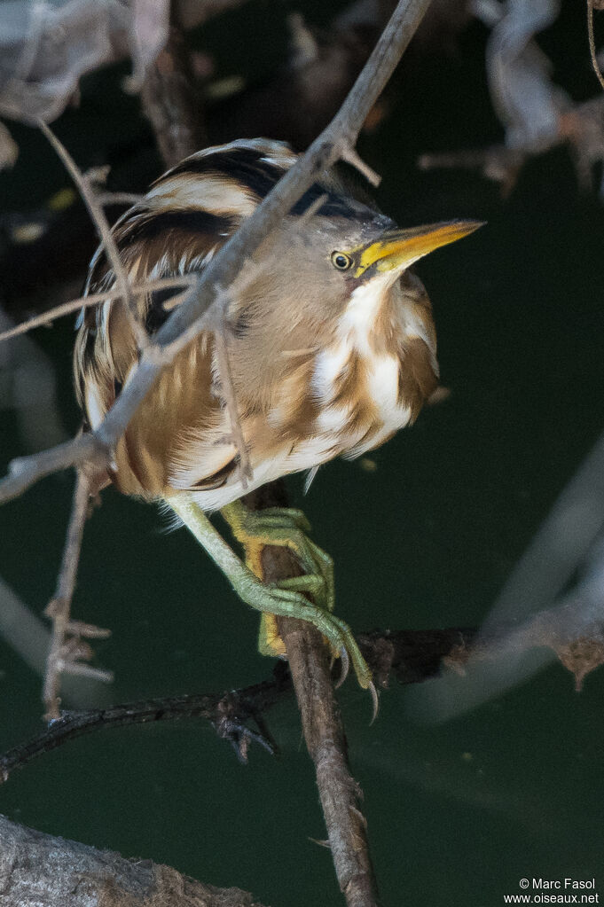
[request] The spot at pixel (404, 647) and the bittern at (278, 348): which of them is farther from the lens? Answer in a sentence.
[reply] Looking at the spot at pixel (404, 647) and the bittern at (278, 348), the one further back is the spot at pixel (404, 647).
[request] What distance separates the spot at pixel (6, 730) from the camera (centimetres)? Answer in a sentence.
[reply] The spot at pixel (6, 730) sits 62cm from the camera.
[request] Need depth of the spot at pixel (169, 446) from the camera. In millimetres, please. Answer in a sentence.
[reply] In this image, the depth of the spot at pixel (169, 446) is roughly 457mm.
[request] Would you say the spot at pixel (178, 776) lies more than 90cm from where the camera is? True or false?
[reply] False
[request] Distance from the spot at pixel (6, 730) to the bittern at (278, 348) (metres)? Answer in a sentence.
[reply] The bittern at (278, 348) and the spot at pixel (6, 730) sit about 0.28m from each other.
